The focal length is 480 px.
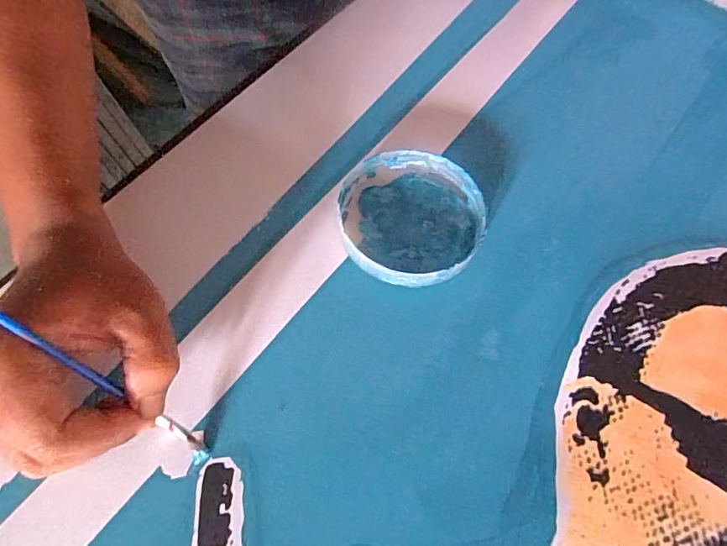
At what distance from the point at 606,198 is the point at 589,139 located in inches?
2.00

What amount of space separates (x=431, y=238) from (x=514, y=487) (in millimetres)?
145

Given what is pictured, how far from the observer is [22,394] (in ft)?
0.59

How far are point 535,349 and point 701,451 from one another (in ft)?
0.30

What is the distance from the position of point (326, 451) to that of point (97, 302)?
12.9cm

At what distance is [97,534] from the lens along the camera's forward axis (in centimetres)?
22.2

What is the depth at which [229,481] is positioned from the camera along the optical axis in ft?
0.77

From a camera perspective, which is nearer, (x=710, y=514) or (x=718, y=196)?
(x=710, y=514)

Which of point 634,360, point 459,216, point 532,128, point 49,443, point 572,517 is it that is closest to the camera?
point 49,443

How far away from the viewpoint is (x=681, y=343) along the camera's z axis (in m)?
0.27

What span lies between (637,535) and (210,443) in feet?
0.69

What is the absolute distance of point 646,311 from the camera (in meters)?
0.28

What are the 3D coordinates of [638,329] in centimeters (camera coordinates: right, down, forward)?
(15.8, 3.2, 27.5)

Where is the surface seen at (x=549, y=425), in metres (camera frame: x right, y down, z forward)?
(0.097, 0.079, 0.249)

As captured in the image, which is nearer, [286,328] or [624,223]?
[286,328]

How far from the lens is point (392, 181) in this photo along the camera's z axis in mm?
315

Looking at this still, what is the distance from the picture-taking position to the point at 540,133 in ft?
1.12

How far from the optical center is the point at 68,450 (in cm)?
18.6

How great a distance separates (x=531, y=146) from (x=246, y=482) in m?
0.28

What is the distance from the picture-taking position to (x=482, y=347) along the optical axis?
27.1 cm

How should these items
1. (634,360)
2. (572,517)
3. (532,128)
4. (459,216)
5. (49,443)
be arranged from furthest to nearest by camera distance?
(532,128) → (459,216) → (634,360) → (572,517) → (49,443)

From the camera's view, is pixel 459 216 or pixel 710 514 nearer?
pixel 710 514

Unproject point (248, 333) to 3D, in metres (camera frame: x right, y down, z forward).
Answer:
(-0.064, 0.034, 0.268)
